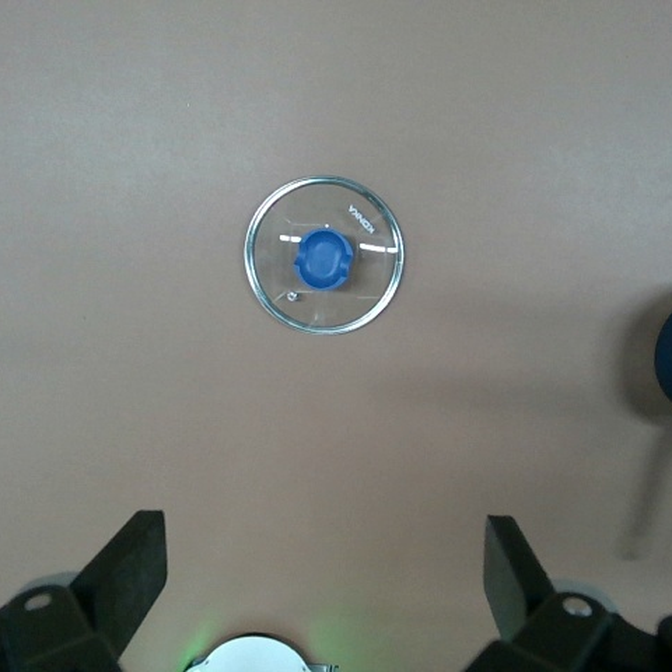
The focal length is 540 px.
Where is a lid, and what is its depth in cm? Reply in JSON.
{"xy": [325, 255], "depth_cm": 53.7}
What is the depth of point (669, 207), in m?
0.595
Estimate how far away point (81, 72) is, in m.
0.547
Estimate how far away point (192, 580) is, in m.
0.675
